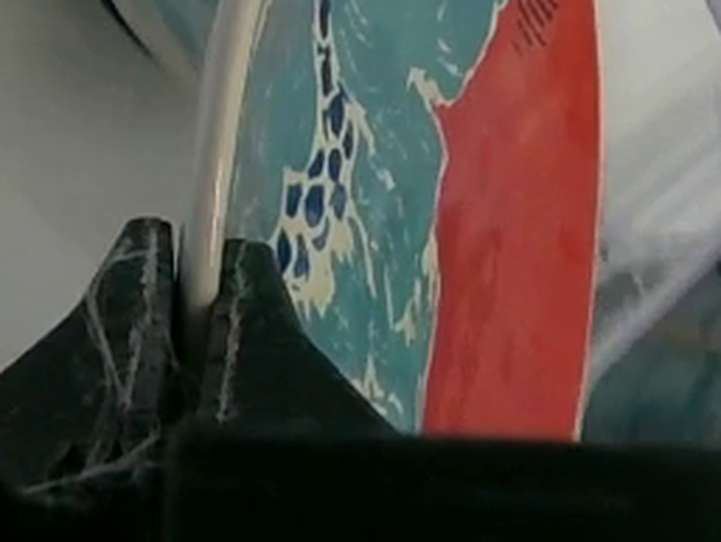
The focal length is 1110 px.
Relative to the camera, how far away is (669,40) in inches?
26.29

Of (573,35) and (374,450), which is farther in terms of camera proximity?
(573,35)

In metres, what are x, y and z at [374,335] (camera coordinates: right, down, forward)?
(0.002, 0.012, 0.220)

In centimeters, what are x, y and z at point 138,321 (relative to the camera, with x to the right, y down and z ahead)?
(-2.2, 0.5, 10.9)

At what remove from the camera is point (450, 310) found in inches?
9.81

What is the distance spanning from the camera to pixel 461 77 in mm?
244

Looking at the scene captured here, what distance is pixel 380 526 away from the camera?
3.4 cm

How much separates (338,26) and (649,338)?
28.8 cm

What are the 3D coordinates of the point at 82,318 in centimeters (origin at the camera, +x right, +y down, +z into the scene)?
(-2.8, 0.5, 10.9)

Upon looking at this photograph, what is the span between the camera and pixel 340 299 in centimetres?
20.7

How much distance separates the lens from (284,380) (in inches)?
3.72

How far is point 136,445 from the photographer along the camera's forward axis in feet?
0.270

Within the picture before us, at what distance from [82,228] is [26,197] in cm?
2.4

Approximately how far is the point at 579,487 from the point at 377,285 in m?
0.185

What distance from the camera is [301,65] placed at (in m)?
0.187

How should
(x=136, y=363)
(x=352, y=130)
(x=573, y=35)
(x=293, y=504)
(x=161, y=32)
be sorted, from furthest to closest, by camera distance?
(x=161, y=32), (x=573, y=35), (x=352, y=130), (x=136, y=363), (x=293, y=504)

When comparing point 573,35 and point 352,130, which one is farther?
point 573,35

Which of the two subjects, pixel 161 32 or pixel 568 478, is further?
pixel 161 32

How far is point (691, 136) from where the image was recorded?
0.706m

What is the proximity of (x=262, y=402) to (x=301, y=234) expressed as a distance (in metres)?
0.103

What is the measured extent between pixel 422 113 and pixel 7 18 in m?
0.157

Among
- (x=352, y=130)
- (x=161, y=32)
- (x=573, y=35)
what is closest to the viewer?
(x=352, y=130)
